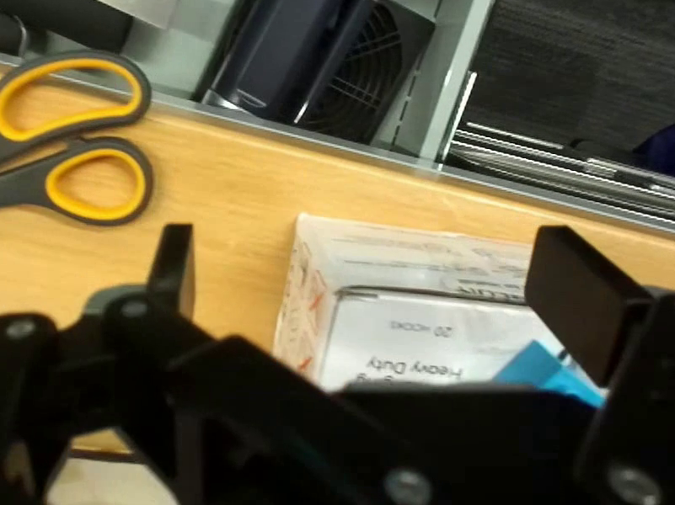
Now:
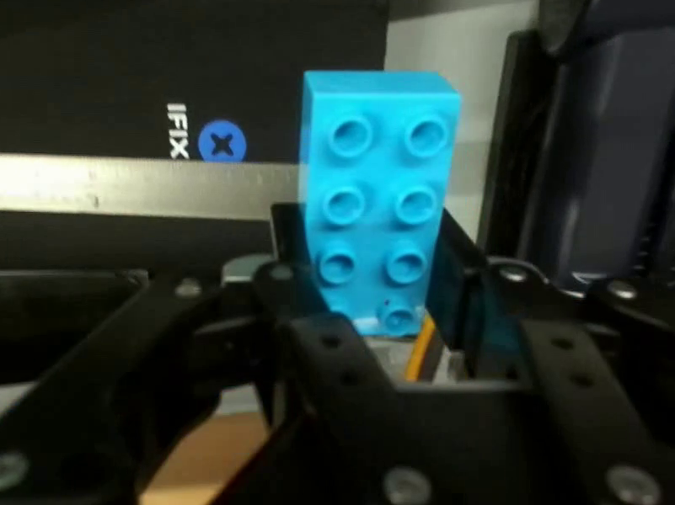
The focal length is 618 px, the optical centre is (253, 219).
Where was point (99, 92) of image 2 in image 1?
out of view
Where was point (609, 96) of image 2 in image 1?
out of view
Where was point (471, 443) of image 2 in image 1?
on the gripper
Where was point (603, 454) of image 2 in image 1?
on the gripper
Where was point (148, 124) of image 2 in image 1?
out of view
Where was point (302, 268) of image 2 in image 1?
on the gripper
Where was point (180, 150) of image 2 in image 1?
out of view
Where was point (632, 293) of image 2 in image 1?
on the gripper
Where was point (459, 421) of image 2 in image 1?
on the gripper
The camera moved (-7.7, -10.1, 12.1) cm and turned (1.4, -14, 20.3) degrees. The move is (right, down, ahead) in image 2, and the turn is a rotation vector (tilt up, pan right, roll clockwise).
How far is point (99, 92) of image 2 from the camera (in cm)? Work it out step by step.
In image 1: out of view, so can't triangulate
Depth: about 28.4 cm
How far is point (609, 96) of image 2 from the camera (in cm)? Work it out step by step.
In image 1: out of view, so can't triangulate
Depth: about 24.5 cm
